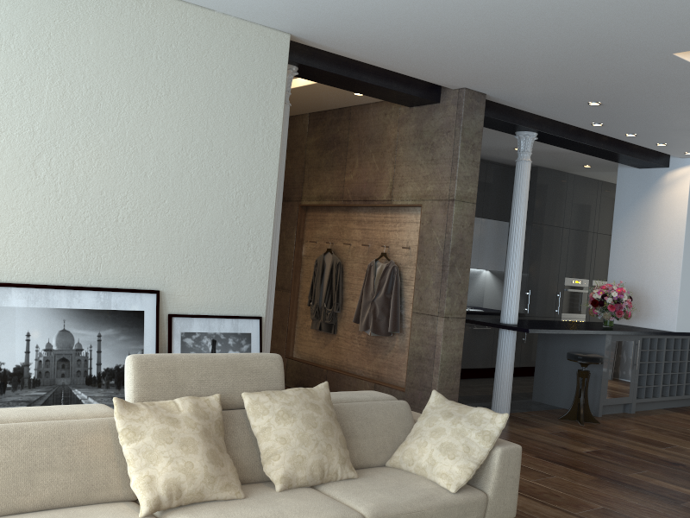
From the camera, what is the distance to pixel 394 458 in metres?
3.93

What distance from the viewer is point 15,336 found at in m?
4.39

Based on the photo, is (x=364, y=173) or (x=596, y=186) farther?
(x=596, y=186)

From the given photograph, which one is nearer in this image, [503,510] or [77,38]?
[503,510]

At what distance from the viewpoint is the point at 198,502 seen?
3135 mm

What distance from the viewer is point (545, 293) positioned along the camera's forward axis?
35.9ft

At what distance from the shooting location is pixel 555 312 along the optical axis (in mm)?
11101

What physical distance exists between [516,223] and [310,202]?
218cm

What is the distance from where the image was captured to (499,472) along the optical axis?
3.74 meters

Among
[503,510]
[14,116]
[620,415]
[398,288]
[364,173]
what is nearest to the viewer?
[503,510]

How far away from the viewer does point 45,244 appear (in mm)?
4526

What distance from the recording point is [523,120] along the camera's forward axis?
745 centimetres

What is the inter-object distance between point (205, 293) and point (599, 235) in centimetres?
814

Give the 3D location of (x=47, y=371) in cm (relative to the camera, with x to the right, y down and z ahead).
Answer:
(-172, 65, 447)

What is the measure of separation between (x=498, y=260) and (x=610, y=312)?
2562 millimetres

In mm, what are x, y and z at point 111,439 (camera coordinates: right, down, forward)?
(-960, 741, 3174)

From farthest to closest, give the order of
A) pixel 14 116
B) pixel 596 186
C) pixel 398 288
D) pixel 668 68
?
1. pixel 596 186
2. pixel 398 288
3. pixel 668 68
4. pixel 14 116

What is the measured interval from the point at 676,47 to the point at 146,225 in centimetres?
359

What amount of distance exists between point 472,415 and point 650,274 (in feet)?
20.3

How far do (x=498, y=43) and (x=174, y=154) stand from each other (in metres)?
2.29

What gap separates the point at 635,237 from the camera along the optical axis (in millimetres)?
9405

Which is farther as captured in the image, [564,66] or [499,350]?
[499,350]

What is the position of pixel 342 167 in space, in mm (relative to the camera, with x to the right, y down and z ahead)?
(-20, -939, 7842)
